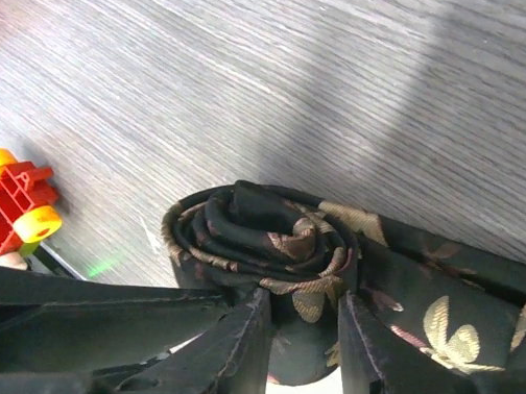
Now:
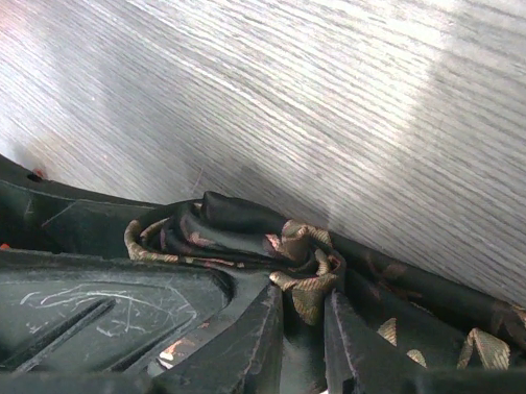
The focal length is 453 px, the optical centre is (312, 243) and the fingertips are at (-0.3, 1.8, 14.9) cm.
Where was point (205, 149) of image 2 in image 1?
[236, 147]
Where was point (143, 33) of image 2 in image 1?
[178, 38]
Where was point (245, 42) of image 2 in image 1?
[282, 49]
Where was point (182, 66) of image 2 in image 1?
[217, 69]
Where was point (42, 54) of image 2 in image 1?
[64, 53]
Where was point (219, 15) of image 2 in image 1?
[259, 23]
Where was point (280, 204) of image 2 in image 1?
[317, 190]
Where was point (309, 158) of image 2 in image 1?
[333, 151]
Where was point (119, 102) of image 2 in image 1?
[146, 101]
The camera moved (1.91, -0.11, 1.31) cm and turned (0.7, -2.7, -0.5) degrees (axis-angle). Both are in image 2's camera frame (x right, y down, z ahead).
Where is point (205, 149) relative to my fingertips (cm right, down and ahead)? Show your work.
Same point in image 1: (236, 147)
Lens distortion: small
With the camera's turn undone = (236, 147) rotated by (-0.7, 2.7, 0.5) degrees = (259, 153)
Parallax in x = 259 - 205 = 54 px
Pixels from centre = 259 - 312 = -53 px
Depth = (focal length × move right - pixels from centre × move ahead) / parallax = (453 × 1.91 - (-53) × 1.31) / 54 = (865.23 - (-69.43)) / 54 = 934.66 / 54 = 17.3 cm
Right of the camera = (x - centre x) × depth / focal length = (205 - 312) × 17.3 / 453 = -4.1 cm
Down from the camera = (y - centre y) × depth / focal length = (149 - 243) × 17.3 / 453 = -3.6 cm
Offset = (right, down, depth) - fingertips = (-4.1, -3.6, 17.3) - (-0.3, 1.8, 14.9) = (-3.8, -5.4, 2.4) cm
If I closed now, would that point be between the fingertips? no
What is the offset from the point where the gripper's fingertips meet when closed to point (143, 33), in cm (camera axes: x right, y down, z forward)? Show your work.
Same point in image 1: (178, 38)
Lens distortion: small
With the camera's turn undone = (178, 38) rotated by (-0.7, 2.7, 0.5) degrees = (203, 46)
Parallax in x = 203 - 143 = 60 px
Pixels from centre = 203 - 312 = -109 px
Depth = (focal length × move right - pixels from centre × move ahead) / parallax = (453 × 1.91 - (-109) × 1.31) / 60 = (865.23 - (-142.79)) / 60 = 1008.02 / 60 = 16.8 cm
Right of the camera = (x - centre x) × depth / focal length = (143 - 312) × 16.8 / 453 = -6.3 cm
Down from the camera = (y - centre y) × depth / focal length = (33 - 243) × 16.8 / 453 = -7.8 cm
Offset = (right, down, depth) - fingertips = (-6.3, -7.8, 16.8) - (-0.3, 1.8, 14.9) = (-6.0, -9.6, 1.9) cm
If I closed now, would that point be between the fingertips? no
